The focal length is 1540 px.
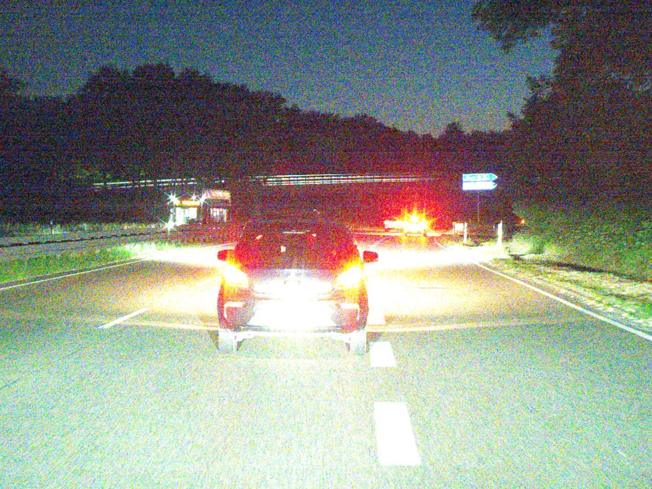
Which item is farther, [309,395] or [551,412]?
[309,395]

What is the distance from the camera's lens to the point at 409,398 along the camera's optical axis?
13.0 metres

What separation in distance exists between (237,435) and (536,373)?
197 inches

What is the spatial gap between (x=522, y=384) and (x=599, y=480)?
5.01 meters

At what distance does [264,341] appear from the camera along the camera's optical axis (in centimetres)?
1526

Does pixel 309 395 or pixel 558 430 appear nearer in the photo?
pixel 558 430

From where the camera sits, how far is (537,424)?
37.6ft

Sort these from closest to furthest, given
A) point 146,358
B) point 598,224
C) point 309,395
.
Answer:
point 309,395, point 146,358, point 598,224

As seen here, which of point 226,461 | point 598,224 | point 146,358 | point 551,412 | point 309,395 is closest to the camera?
point 226,461

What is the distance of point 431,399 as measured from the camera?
13.0 m

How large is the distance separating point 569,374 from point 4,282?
1828 cm

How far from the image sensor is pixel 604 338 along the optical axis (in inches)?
763

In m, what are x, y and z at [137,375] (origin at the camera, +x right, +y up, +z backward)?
(-1.79, -1.23, -14.63)

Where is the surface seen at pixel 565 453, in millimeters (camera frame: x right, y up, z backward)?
(1549, -1347, -9985)

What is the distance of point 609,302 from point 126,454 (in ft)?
56.6

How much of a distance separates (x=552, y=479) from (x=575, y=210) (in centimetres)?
4459

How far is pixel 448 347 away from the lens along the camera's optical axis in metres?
18.1

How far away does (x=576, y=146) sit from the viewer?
2426 inches

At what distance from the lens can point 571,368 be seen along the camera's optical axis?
15.6 m

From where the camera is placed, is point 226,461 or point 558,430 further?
point 558,430

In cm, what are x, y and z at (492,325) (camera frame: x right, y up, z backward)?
(232, -113, -2149)

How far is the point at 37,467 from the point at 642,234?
3418cm

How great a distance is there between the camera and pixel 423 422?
37.9 feet
